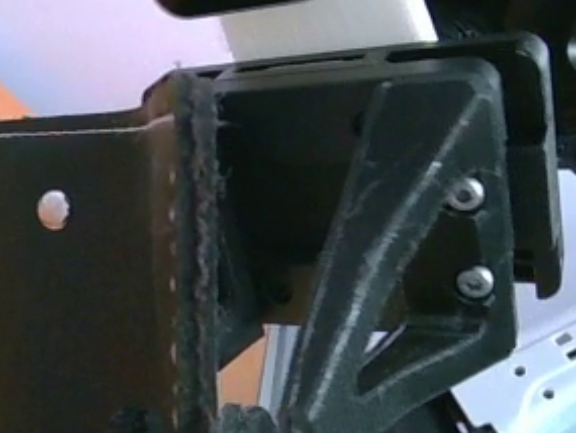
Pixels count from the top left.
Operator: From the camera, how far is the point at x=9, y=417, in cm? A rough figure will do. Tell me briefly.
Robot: Somewhere near 13 cm.
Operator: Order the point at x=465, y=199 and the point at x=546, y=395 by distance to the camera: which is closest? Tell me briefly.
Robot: The point at x=465, y=199.
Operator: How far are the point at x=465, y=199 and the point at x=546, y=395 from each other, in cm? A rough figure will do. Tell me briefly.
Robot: Around 31 cm.
